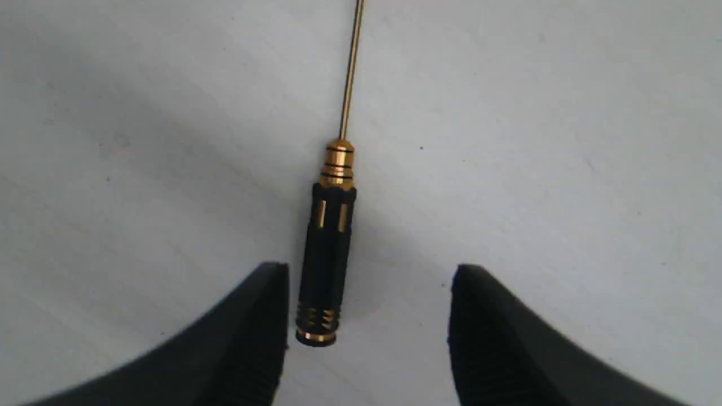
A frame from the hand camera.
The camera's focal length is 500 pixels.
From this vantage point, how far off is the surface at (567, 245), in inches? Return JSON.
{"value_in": 9.3}
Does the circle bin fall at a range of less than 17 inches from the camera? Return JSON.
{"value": null}
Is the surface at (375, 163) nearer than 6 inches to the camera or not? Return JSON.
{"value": false}
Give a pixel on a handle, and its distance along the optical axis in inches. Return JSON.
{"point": [328, 254], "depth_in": 8.2}
